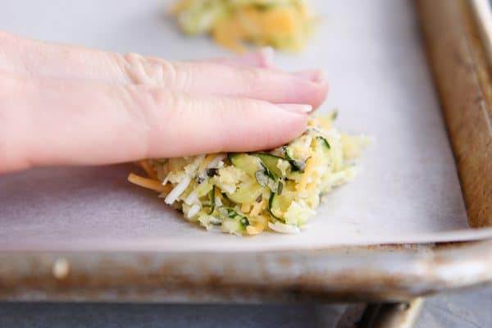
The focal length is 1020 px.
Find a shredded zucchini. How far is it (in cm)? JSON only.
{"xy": [258, 181], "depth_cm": 31.2}
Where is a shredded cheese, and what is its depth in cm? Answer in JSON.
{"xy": [148, 183], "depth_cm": 32.5}
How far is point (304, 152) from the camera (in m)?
0.316
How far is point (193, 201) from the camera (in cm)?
31.5
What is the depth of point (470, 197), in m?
0.329
